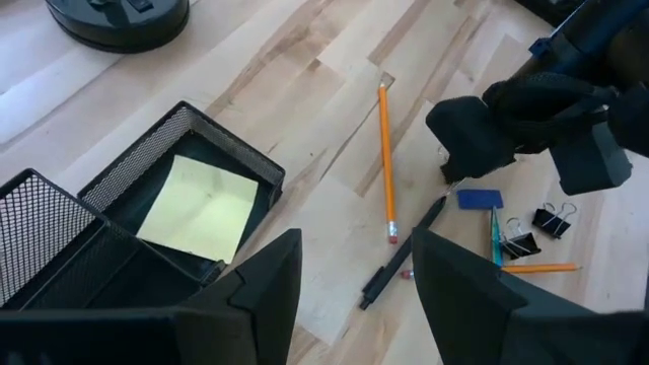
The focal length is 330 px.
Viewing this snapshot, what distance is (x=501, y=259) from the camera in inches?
12.74

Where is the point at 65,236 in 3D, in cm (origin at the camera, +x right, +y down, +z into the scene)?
(-19.9, 3.9, 24.6)

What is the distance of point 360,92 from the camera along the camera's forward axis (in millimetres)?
368

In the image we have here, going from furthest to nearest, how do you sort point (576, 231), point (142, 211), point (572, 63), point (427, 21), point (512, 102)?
point (427, 21) > point (576, 231) > point (142, 211) > point (512, 102) > point (572, 63)

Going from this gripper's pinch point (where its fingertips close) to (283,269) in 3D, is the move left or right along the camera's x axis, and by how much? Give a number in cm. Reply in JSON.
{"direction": "left", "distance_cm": 2.1}

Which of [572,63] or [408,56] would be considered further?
[408,56]

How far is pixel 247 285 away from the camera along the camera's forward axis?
67mm

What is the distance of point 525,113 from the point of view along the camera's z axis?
0.243 meters

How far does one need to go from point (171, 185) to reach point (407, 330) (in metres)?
0.240

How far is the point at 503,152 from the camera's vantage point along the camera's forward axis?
22.8 centimetres

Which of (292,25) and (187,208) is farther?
(292,25)

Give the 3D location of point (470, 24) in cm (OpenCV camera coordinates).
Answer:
(19.9, -22.4, 45.4)

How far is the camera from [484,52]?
1.443 feet

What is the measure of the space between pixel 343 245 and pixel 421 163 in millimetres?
127

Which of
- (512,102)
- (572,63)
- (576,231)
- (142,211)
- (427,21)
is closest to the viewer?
(572,63)

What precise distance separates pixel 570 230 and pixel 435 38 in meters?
0.284

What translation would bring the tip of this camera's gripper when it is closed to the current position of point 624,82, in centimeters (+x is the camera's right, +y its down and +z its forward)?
(15.7, -7.7, 7.3)

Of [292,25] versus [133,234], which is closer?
[133,234]

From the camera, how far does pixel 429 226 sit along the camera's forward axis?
32.6 cm

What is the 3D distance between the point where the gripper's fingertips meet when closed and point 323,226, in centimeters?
19.3

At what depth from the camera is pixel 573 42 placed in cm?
21.5

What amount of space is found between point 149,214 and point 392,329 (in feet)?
0.744

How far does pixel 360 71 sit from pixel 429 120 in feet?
0.533

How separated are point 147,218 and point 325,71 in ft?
0.769

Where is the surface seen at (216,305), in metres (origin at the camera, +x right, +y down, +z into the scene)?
(-0.020, 0.022, 0.059)

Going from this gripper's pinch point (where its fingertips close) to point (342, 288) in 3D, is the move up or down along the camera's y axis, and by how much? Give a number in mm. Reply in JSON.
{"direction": "down", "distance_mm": 71}

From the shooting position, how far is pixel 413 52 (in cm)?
41.0
